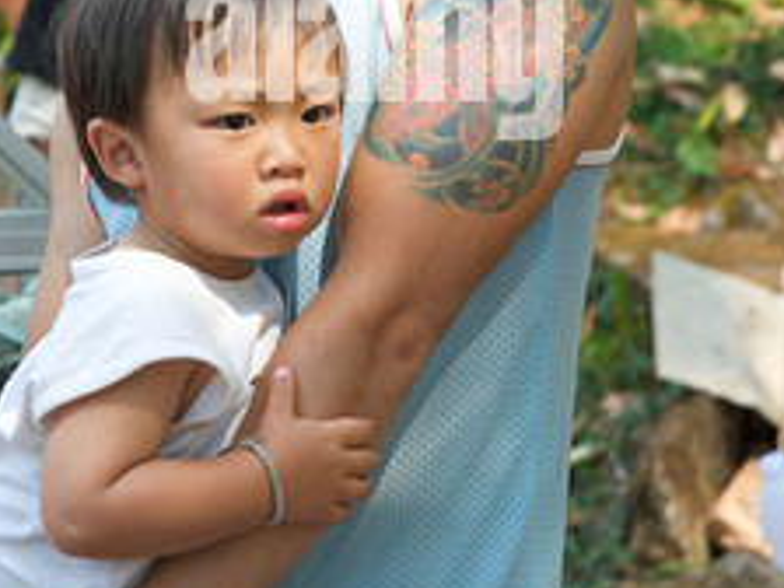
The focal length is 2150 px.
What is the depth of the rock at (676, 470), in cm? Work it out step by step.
Edge pixels: (700, 394), (646, 566)
Physical size ≈ 37.8 cm
Apparent size = √((700 - 646)² + (566 - 394)²) = 180 px
Distance = focal length · physical size / apparent size = 2150 · 37.8 / 180 = 451.5 cm
